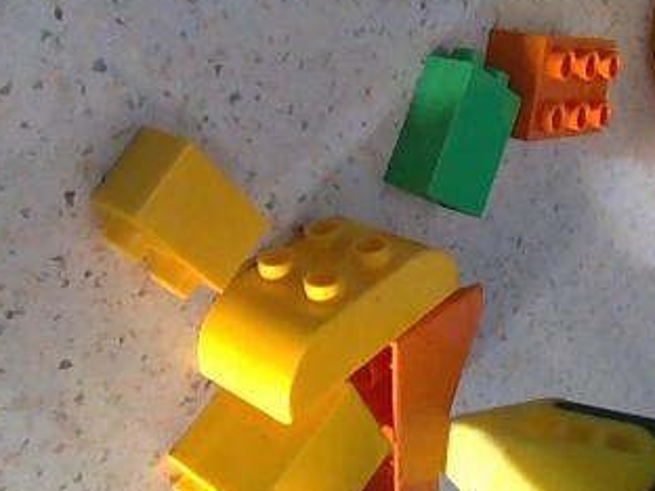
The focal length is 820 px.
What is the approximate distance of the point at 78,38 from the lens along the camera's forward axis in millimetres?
152

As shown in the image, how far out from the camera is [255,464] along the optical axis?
0.615ft

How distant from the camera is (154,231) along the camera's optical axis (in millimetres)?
158

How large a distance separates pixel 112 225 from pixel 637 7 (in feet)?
0.794

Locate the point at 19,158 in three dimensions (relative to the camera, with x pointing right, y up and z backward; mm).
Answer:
(-56, 16, -150)

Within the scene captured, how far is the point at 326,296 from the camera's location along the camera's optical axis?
18.4 centimetres

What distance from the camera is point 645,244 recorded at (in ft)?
1.291

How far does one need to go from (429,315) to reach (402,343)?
0.53 inches

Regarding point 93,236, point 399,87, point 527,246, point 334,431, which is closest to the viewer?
point 93,236

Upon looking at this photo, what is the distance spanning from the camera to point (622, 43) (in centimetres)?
31.5

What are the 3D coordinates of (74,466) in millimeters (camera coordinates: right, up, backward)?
(-55, -49, -180)

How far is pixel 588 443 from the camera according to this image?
0.228 m

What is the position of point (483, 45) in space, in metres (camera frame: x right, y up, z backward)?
(0.048, 0.061, -0.247)

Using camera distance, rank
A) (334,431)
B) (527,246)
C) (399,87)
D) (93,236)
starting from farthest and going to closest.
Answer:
(527,246) > (399,87) > (334,431) > (93,236)

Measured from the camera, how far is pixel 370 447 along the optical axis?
20.5 centimetres

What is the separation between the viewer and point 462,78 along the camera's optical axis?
0.725 ft

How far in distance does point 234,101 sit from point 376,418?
3.54 inches

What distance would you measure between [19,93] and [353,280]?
0.272 ft

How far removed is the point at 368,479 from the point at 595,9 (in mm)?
187

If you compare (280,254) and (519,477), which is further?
(519,477)

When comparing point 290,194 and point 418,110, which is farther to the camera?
point 418,110

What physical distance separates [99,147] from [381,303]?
0.238ft

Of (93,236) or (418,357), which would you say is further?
(418,357)
